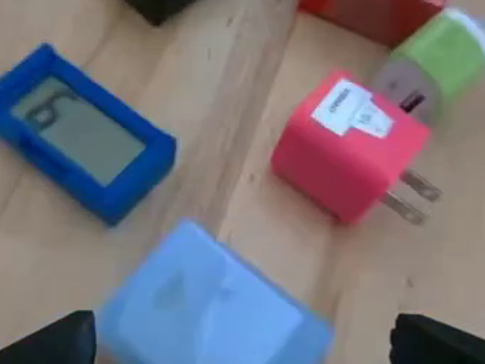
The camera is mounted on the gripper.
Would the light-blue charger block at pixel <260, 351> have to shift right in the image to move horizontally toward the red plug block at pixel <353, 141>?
yes
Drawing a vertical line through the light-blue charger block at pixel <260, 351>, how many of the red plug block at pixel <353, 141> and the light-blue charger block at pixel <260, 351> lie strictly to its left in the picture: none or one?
none
